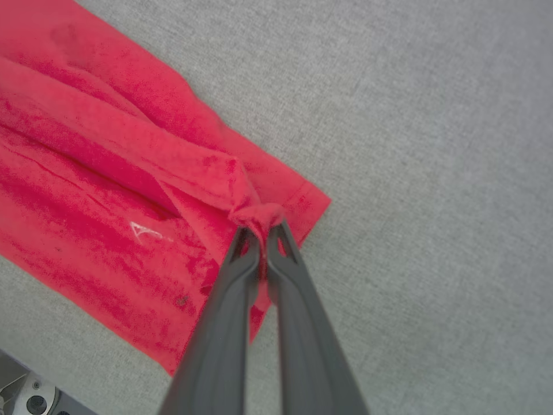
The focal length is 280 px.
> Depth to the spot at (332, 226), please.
The depth is 162 millimeters.
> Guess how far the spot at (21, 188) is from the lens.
Somewhere near 151 millimeters.
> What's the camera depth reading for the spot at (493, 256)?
That's 168 millimeters.
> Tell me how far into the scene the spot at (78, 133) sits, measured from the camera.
It's 150 millimeters away.
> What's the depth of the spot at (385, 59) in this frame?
Approximately 171 millimeters.
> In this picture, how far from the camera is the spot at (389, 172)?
166 millimeters from the camera.
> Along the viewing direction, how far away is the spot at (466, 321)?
I'd say 166 millimeters.
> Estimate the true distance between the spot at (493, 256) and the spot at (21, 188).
That's roughly 279 millimeters.
